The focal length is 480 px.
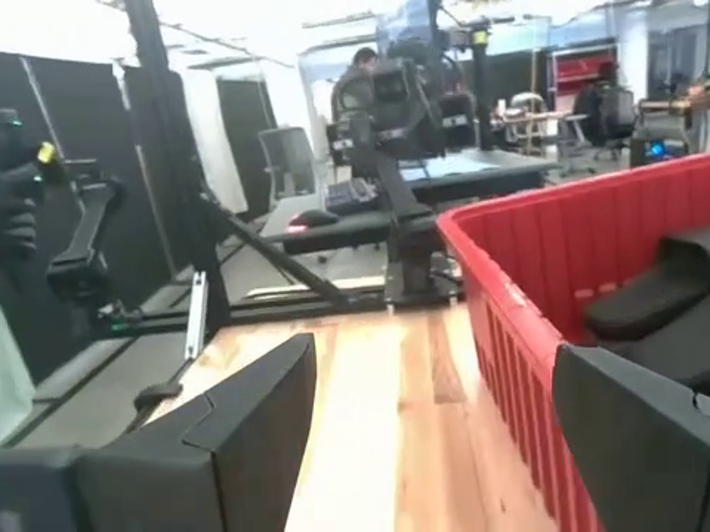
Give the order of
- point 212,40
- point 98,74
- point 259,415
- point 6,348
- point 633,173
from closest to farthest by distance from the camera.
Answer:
1. point 259,415
2. point 633,173
3. point 6,348
4. point 98,74
5. point 212,40

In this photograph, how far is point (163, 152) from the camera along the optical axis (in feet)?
2.553

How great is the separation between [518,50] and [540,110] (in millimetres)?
706

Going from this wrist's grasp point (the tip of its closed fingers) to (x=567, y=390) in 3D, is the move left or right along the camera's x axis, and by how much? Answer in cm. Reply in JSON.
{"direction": "right", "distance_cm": 2.4}

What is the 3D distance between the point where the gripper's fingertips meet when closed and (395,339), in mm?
622

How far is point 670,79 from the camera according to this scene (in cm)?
499.4

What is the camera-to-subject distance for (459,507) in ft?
1.318

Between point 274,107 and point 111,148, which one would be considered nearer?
point 111,148

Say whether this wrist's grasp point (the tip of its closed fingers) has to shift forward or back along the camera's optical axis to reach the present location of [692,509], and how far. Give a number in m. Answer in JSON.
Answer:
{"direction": "back", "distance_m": 0.049}

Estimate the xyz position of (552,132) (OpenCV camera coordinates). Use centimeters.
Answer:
(233.4, -157.9, 550.5)

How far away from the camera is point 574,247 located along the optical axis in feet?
1.913

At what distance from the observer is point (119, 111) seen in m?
3.569

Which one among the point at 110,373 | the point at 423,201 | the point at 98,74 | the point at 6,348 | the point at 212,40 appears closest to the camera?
the point at 423,201

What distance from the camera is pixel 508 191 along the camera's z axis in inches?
47.38

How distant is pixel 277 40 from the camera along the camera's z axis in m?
5.058

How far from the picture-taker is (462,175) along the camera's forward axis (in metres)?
1.171

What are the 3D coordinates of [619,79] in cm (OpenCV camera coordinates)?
(300.0, -212.6, 523.2)

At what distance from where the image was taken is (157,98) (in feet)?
2.480

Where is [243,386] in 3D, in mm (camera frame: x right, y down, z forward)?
(-18, 19, 78)

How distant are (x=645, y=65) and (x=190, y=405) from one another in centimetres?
638.4

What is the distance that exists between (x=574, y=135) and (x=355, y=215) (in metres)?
5.144

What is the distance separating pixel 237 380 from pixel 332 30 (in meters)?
5.575

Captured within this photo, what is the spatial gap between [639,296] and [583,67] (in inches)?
226.64

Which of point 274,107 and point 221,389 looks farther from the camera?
point 274,107

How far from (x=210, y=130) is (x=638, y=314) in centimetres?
464.9

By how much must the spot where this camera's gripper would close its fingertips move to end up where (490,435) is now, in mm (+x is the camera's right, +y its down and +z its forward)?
(121, 154, 372)

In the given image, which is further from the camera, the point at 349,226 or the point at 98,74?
the point at 98,74
